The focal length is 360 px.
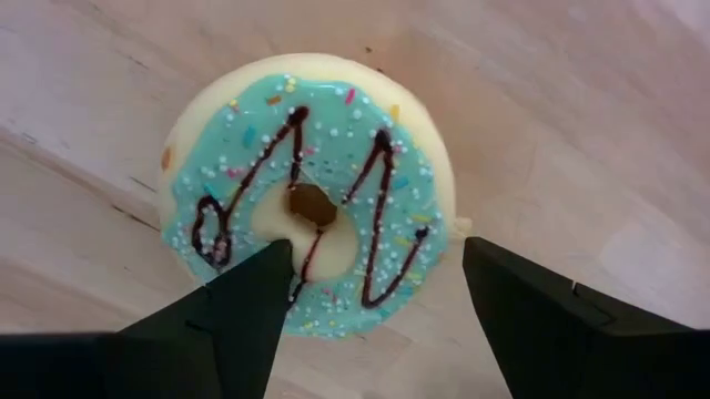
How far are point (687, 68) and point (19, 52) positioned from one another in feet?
0.64

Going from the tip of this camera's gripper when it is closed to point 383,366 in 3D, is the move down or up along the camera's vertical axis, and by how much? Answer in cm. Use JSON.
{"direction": "down", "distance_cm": 5.1}

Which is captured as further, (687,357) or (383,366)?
(383,366)

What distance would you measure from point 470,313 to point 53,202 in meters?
0.15

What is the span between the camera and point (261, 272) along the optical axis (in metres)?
0.08

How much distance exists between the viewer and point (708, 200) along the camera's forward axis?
0.404 ft

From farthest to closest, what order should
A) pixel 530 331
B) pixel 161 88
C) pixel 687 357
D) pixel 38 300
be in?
pixel 38 300, pixel 161 88, pixel 530 331, pixel 687 357

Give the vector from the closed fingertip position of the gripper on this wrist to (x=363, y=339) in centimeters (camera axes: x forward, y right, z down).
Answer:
(3.3, -0.7, 3.8)

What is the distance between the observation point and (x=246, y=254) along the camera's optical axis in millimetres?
96

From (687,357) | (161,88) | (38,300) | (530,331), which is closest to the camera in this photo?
(687,357)

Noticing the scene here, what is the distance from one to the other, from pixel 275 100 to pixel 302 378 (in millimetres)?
118

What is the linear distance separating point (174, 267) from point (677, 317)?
0.635 feet

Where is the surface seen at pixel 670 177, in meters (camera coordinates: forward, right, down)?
(0.120, 0.107, -0.006)

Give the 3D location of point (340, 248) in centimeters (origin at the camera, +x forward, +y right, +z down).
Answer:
(9.7, -0.4, 1.4)

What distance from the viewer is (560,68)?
0.351ft

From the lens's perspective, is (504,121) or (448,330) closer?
(504,121)

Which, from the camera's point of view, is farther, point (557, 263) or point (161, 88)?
point (557, 263)

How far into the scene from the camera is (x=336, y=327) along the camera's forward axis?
4.12 inches

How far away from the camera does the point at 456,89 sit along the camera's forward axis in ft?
0.35

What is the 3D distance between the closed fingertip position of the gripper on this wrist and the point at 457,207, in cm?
3.2

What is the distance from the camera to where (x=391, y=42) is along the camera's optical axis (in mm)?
103

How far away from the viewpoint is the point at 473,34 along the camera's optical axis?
0.10m

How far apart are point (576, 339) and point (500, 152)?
0.07m

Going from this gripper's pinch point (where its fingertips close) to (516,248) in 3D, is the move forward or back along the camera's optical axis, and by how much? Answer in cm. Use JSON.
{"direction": "forward", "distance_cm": 2.0}

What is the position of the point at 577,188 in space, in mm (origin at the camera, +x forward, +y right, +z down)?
(121, 76, -3)

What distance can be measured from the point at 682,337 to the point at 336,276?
0.07 metres

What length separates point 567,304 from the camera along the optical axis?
0.07 metres
